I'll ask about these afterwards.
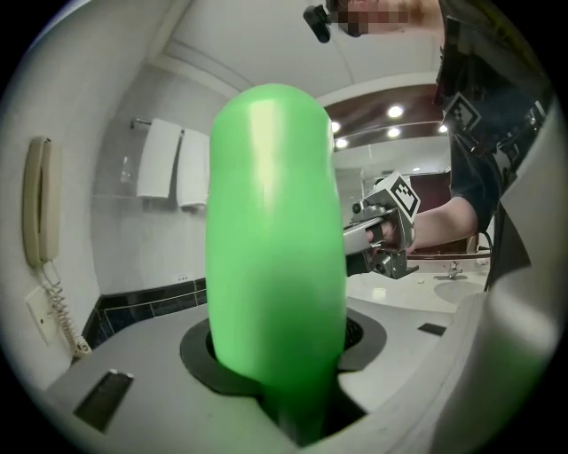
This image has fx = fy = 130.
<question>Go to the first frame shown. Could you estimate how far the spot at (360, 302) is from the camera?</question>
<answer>53.8 cm</answer>
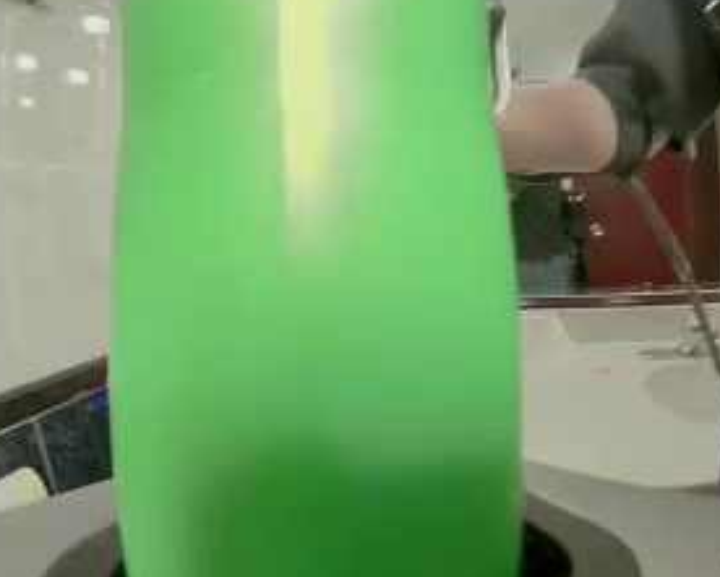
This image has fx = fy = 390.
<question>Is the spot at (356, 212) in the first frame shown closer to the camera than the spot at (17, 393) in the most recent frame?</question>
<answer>yep</answer>
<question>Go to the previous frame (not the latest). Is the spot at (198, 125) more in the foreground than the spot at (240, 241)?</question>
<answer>nope</answer>
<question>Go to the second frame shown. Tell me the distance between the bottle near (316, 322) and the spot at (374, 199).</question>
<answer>2.0 cm</answer>
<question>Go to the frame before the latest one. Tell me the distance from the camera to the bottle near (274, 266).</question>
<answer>4.7 cm</answer>
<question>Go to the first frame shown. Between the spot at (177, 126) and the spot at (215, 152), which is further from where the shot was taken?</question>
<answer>the spot at (177, 126)</answer>
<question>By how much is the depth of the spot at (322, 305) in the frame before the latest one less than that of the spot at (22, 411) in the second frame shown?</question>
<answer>51.8 cm</answer>
